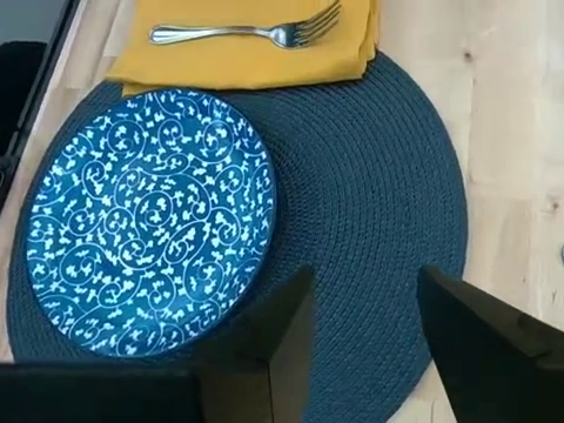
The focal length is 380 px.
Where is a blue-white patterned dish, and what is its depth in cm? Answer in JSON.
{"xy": [153, 216], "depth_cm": 30.5}
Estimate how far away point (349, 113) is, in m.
0.30
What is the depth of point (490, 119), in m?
0.28
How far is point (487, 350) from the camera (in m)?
0.07
